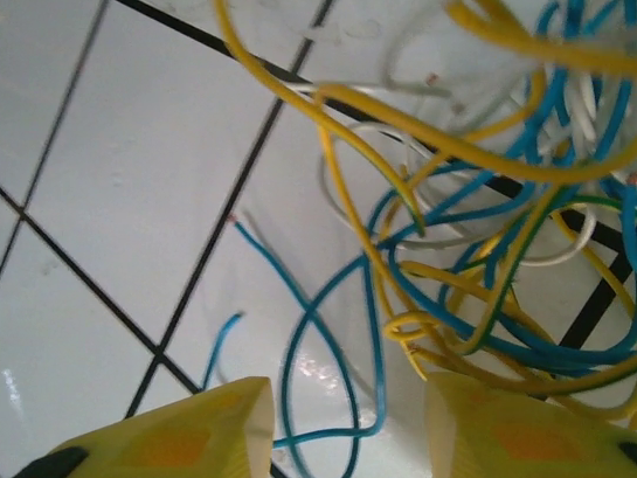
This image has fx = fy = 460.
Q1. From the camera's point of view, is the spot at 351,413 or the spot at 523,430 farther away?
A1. The spot at 351,413

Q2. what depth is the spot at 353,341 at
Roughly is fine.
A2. Approx. 123 mm

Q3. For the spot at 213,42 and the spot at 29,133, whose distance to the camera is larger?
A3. The spot at 29,133

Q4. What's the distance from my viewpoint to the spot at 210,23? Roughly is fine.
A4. Approx. 154 mm

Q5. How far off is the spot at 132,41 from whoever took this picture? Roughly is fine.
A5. Approx. 173 mm

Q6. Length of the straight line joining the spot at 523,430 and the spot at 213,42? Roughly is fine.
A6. Approx. 143 mm

